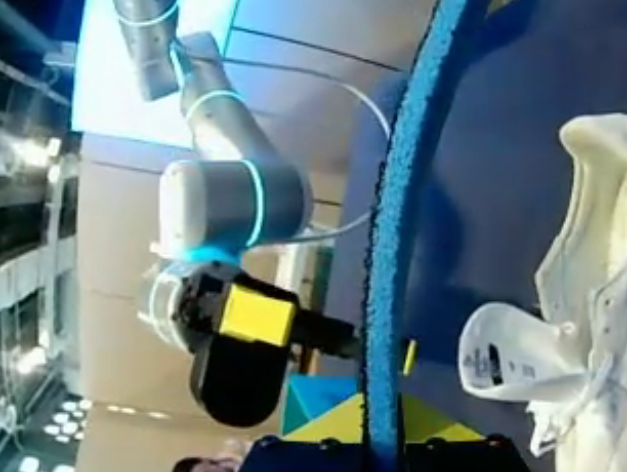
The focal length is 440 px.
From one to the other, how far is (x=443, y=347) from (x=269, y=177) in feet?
1.036

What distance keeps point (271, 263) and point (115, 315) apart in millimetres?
1010

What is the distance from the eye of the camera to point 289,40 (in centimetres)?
212.2

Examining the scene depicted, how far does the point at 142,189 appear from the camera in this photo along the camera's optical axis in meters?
2.177

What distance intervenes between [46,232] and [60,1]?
3.110 m

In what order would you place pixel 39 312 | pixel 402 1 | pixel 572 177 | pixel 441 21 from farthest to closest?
pixel 39 312 > pixel 402 1 > pixel 572 177 > pixel 441 21

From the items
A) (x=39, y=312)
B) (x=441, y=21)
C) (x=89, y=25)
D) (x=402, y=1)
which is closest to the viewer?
(x=441, y=21)

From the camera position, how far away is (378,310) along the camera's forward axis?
8.2 centimetres

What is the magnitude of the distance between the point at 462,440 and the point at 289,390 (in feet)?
2.496

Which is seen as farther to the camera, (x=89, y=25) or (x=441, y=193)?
(x=89, y=25)

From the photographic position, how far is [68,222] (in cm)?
537.7

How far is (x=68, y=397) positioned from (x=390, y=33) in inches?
264.74

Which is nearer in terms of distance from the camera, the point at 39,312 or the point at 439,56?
the point at 439,56

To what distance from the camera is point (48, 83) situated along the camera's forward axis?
15.765ft

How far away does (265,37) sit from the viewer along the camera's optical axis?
207.9 centimetres

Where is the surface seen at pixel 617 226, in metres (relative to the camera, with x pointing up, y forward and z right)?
(0.006, 0.258, 0.219)

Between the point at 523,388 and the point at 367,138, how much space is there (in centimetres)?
85.3

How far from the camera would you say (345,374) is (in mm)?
899

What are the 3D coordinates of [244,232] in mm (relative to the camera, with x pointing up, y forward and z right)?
(3, 462, -74)

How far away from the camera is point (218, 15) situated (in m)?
1.534

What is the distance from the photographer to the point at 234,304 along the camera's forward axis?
0.217 m

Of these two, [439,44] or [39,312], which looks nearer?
[439,44]

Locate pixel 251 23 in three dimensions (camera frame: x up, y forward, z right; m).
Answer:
(1.087, 2.045, -0.357)
